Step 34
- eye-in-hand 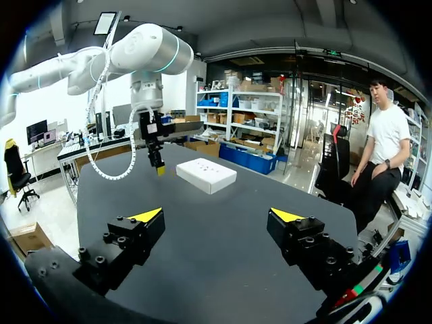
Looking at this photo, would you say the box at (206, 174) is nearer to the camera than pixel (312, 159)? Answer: yes
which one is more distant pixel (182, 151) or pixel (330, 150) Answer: pixel (330, 150)
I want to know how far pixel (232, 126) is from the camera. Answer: 128.2 inches
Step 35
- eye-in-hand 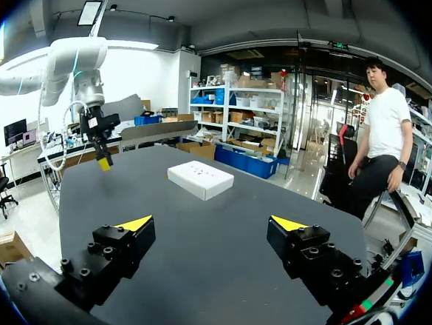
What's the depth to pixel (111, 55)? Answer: 83.9 inches
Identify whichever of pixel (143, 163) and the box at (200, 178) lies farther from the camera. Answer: pixel (143, 163)
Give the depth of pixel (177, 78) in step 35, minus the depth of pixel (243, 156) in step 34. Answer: 32.1 inches
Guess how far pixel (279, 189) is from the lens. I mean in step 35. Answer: 21.1 inches
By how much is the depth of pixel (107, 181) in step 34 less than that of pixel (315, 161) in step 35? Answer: 116.7 inches
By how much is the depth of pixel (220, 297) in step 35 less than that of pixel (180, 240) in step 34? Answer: 3.5 inches
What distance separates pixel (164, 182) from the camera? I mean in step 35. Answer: 21.1 inches
